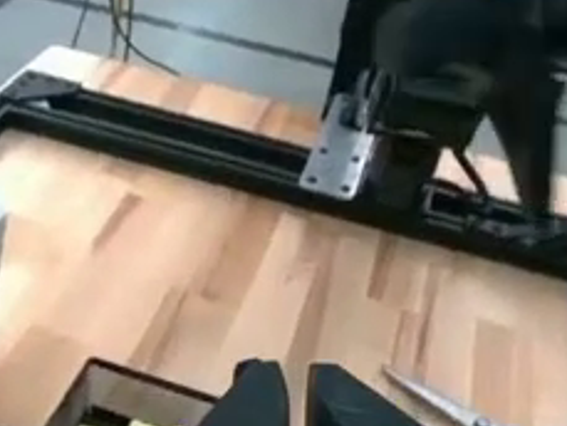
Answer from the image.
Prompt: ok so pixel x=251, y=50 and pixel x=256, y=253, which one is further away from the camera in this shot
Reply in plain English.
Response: Pixel x=251, y=50 sits farther back.

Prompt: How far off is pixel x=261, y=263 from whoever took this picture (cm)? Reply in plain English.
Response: About 65.5 cm.

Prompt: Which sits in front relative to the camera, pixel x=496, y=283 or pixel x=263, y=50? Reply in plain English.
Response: Pixel x=496, y=283 sits closer.

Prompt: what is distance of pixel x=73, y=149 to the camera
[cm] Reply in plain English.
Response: The depth is 73.5 cm.

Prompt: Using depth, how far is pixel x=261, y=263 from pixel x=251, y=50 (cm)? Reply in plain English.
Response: Looks like 214.0 cm.

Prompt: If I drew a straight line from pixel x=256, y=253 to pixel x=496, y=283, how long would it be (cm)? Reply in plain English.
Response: ~20.5 cm

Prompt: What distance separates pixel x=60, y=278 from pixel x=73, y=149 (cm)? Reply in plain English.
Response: It's about 17.6 cm.

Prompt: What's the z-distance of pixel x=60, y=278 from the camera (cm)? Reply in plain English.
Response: About 59.8 cm from the camera.

